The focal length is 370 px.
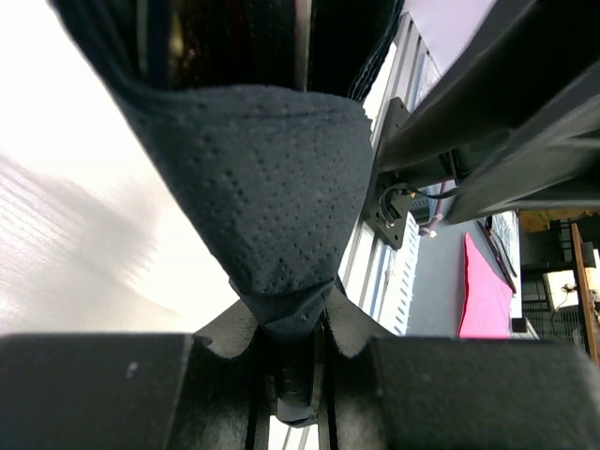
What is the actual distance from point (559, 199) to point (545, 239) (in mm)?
5622

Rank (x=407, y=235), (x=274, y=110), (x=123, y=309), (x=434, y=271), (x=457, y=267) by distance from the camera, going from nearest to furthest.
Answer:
(x=274, y=110) < (x=123, y=309) < (x=407, y=235) < (x=434, y=271) < (x=457, y=267)

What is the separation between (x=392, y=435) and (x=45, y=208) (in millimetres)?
187

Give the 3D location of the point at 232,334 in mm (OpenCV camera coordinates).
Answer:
(-15, 23, 79)

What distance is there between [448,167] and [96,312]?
33.7cm

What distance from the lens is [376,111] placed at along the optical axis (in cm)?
43.6

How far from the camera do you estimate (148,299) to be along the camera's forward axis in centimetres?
19.6

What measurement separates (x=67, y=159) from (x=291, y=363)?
15.7 centimetres

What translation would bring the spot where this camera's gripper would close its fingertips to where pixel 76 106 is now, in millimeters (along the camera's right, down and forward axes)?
(-111, -80, 36)

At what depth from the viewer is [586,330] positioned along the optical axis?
2.52 m

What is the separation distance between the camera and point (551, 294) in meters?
3.42

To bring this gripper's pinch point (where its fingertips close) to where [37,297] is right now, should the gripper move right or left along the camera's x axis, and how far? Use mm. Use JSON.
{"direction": "left", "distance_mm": 112}

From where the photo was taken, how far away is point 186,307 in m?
0.21

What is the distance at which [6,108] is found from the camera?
16.3cm

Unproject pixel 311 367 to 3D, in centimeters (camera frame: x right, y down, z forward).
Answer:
(0.3, 3.5, 9.2)

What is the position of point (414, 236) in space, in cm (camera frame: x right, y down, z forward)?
(14.0, 1.2, 45.2)

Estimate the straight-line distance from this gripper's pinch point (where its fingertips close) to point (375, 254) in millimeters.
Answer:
241

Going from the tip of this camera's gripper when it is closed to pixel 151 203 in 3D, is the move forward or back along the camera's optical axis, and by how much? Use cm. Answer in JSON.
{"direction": "forward", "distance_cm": 5.7}

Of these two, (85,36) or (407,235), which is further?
(407,235)

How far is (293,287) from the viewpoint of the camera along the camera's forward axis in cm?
7.4

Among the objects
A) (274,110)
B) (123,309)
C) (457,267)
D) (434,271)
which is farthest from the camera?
(457,267)

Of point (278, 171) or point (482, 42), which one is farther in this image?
point (482, 42)

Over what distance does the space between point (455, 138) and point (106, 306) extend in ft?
0.57

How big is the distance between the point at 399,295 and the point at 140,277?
28.4 cm

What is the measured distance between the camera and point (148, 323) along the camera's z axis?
19.3cm

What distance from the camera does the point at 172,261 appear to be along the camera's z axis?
21.0 centimetres

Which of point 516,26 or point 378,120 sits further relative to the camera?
point 378,120
